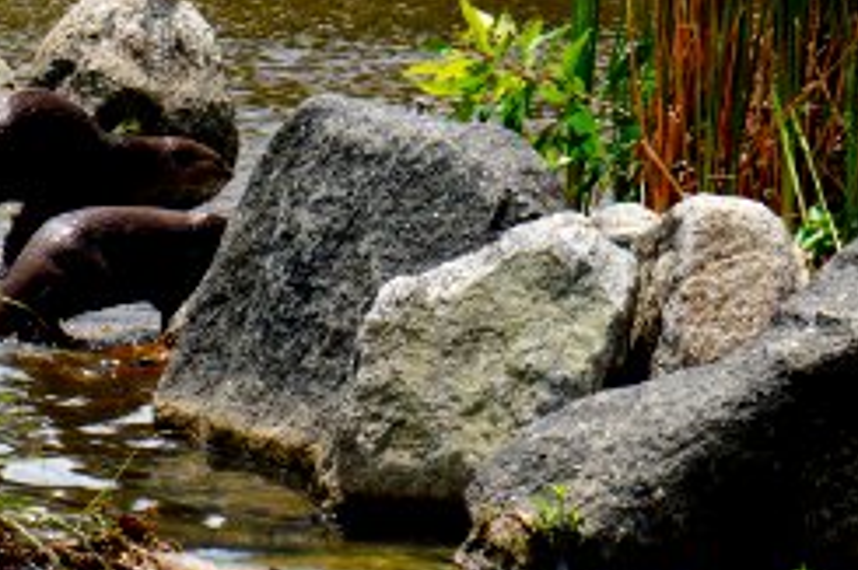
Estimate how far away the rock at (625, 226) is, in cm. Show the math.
Edges: (588, 216), (662, 216)
Actual span ~ 17.5 cm
Span in pixels = 662 - 588 = 74 px
Focal length ~ 6930 px
Distance = focal length * actual span / span in pixels = 6930 * 17.5 / 74 = 1638.9 cm
